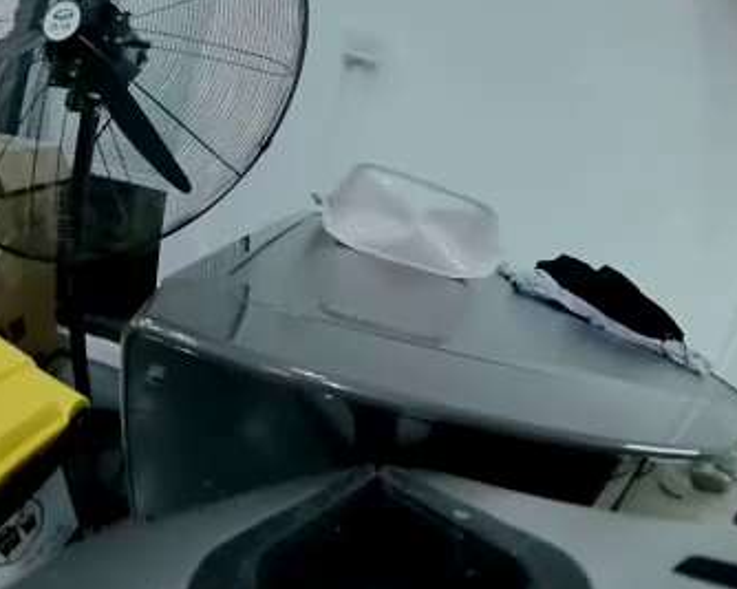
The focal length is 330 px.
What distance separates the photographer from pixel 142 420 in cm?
10.6

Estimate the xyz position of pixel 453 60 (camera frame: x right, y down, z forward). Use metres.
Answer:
(0.207, -0.580, 0.712)

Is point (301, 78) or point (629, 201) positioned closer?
point (301, 78)

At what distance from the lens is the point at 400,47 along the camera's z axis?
69.5cm

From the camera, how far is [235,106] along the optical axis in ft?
1.707

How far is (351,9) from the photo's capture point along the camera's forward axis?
65.5 centimetres

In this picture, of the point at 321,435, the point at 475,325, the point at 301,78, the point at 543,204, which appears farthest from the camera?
the point at 543,204

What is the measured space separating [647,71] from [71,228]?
1562 mm

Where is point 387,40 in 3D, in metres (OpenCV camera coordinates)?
(0.043, -0.611, 0.688)

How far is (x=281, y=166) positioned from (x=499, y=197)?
56.8cm

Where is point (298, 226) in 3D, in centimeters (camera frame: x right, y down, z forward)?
(-7.1, -7.0, 33.2)

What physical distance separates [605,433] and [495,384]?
0.056 meters

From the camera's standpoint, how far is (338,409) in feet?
0.357

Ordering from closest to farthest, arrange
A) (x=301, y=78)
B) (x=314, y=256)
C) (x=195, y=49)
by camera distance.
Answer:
(x=314, y=256), (x=195, y=49), (x=301, y=78)

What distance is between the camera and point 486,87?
738 mm

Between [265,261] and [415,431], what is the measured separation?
0.132m

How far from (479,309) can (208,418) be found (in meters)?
0.197

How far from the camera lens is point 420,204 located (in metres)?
0.306

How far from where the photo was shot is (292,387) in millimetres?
110

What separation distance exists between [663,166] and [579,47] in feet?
1.564

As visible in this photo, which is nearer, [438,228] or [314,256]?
[314,256]

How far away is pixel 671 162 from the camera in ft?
2.707

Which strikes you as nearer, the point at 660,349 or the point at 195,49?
the point at 660,349
